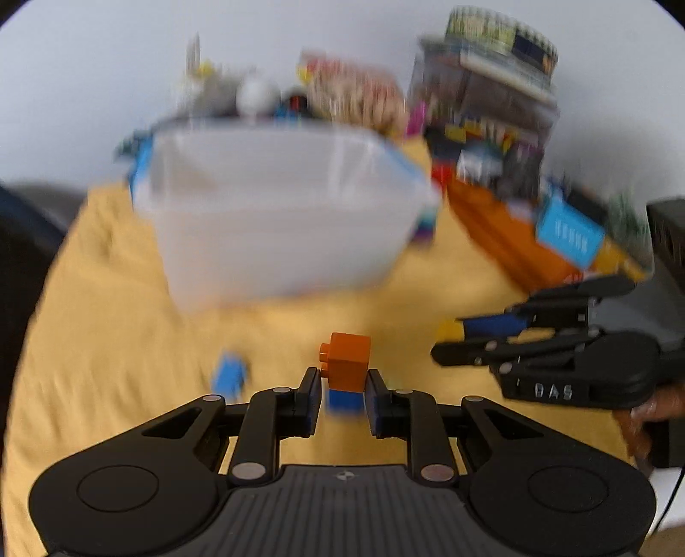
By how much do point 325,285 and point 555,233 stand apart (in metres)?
0.322

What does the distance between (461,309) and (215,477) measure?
1.149 ft

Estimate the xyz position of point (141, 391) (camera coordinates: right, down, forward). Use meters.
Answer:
(-0.159, 0.064, 0.213)

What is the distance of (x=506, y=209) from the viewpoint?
0.434 m

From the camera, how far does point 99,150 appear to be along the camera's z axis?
530mm

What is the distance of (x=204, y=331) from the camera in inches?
10.64

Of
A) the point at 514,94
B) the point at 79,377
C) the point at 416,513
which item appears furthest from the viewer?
the point at 514,94

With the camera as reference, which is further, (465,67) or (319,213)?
(465,67)

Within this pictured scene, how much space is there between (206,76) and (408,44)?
429 millimetres

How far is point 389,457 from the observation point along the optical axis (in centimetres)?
22.5

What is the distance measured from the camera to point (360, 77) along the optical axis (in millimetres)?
518

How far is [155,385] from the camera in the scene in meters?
0.221

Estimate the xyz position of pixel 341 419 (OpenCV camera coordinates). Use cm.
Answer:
(0.1, 8.5, 24.0)

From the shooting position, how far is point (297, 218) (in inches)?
9.37

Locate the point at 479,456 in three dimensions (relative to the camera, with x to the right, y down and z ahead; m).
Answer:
(0.038, 0.040, 0.075)

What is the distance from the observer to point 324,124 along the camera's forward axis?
51.4 cm

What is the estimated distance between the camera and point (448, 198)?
1.800 ft

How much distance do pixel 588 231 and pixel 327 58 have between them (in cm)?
58.7

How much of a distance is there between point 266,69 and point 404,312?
22.77 inches

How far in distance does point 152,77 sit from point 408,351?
0.722 m

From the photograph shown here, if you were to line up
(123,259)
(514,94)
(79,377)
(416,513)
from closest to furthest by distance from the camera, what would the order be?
(416,513) → (79,377) → (123,259) → (514,94)

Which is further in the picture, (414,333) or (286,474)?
(414,333)
